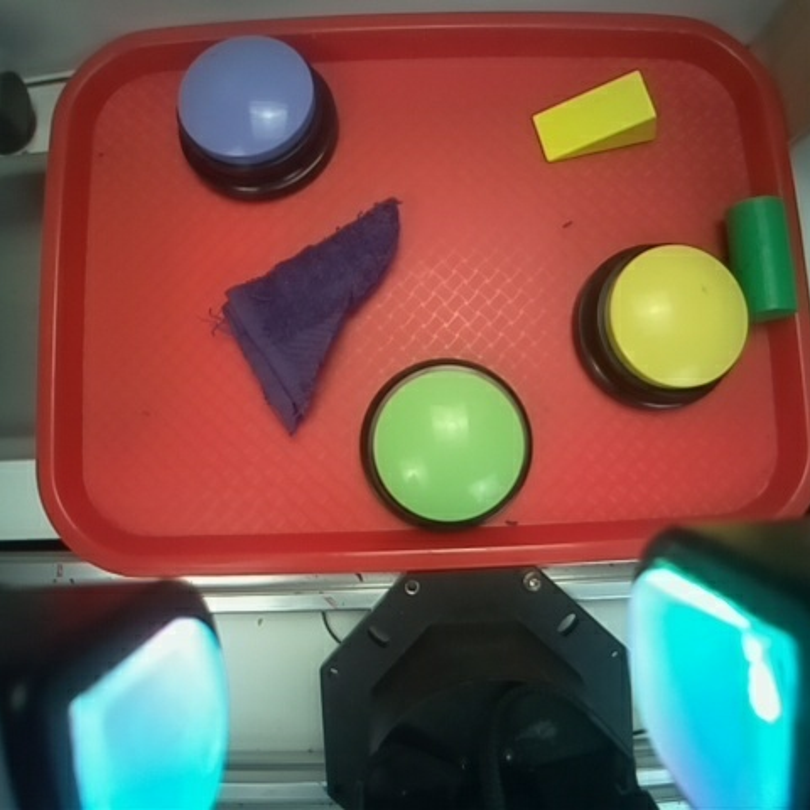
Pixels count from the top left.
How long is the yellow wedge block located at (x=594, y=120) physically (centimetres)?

It's about 7.0 centimetres long.

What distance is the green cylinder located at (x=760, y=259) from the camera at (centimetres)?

Depth: 30.6 centimetres.

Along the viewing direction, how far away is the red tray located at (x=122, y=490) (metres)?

Somewhere near 0.312 metres.

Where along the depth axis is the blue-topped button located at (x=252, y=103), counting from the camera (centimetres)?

Estimated at 29.8 centimetres.

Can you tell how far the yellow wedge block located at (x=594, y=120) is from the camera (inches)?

Around 12.5 inches.

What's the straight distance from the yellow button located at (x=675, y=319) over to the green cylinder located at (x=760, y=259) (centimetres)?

Just about 7.5 centimetres.

